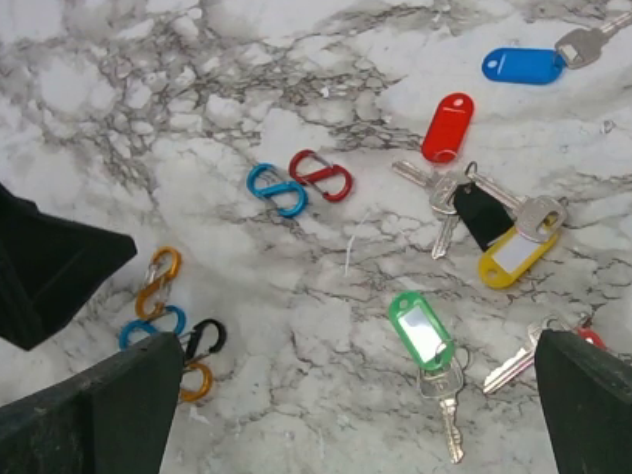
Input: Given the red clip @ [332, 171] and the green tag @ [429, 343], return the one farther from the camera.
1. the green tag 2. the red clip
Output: 2.
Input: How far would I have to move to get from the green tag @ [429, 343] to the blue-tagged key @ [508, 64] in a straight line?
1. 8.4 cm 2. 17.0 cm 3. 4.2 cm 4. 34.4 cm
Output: 2.
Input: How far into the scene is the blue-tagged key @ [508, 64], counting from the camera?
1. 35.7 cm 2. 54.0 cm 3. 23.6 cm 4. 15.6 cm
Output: 1.
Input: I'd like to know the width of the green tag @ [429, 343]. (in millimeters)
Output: 22 mm
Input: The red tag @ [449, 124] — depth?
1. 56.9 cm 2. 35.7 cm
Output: 2.
